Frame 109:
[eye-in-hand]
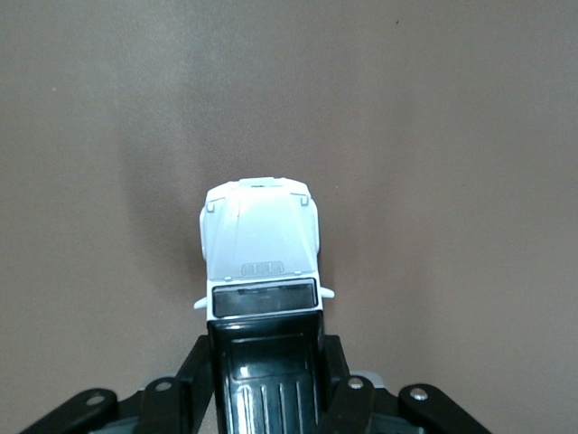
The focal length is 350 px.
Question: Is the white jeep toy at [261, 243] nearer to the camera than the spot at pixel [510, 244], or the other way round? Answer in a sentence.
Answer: Pretty sure it's the white jeep toy at [261, 243].

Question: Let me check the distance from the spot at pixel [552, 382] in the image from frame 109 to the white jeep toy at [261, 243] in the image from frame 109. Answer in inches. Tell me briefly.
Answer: Just about 7.6 inches.

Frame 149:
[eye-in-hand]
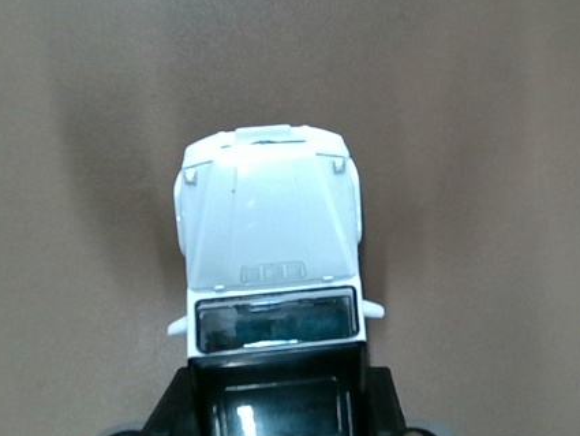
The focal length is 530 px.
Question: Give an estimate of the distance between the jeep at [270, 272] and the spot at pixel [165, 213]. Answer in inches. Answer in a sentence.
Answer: They're about 1.8 inches apart.

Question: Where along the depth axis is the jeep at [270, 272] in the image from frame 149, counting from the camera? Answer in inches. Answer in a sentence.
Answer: I'd estimate 5.5 inches.

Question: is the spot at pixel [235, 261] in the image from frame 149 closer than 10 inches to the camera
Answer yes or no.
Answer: Yes

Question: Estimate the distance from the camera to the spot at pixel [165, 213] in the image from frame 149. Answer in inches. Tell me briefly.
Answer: Looks like 6.6 inches.

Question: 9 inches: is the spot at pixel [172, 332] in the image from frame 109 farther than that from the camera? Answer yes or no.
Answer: No

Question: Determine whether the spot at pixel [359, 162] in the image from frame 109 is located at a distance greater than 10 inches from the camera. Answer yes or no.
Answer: No

